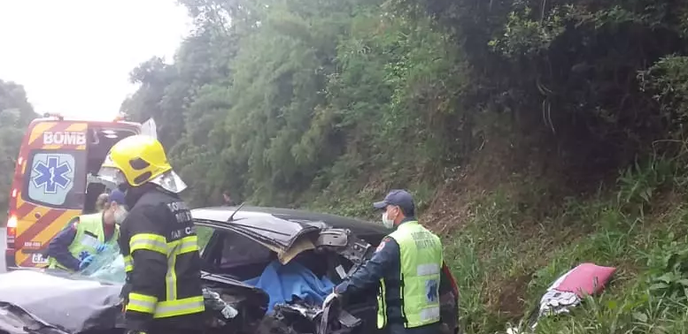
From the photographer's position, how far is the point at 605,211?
677 cm

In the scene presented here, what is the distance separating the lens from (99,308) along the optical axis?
428cm

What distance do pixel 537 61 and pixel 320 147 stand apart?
7854mm

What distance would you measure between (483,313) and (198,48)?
22036 millimetres

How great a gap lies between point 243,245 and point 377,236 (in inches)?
40.3

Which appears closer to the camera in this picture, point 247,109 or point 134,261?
point 134,261

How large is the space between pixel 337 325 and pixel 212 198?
14.9 m

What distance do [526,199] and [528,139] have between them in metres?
0.63

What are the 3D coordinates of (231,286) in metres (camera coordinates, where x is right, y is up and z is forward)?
(-0.67, -0.71, 4.78)

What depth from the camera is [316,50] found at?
49.1 ft

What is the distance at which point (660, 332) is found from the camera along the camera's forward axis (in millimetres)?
4661

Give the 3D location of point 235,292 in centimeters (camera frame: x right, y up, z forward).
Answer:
(-64, -75, 477)

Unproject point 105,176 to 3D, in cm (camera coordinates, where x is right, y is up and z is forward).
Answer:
(-125, -5, 422)

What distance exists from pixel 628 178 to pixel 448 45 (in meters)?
2.40

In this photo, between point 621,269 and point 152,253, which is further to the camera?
point 621,269

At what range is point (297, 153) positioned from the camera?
48.4 feet

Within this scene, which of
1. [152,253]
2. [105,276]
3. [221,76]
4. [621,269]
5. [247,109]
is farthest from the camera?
[221,76]

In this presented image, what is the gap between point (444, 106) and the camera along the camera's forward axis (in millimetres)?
9232

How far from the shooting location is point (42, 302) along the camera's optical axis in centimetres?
433

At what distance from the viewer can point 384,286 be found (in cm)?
504

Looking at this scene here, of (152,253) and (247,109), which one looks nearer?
(152,253)

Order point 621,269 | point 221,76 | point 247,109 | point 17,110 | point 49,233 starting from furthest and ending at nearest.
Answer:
point 17,110 > point 221,76 > point 247,109 > point 49,233 > point 621,269

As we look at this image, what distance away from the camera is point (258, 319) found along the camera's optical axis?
4.78 m
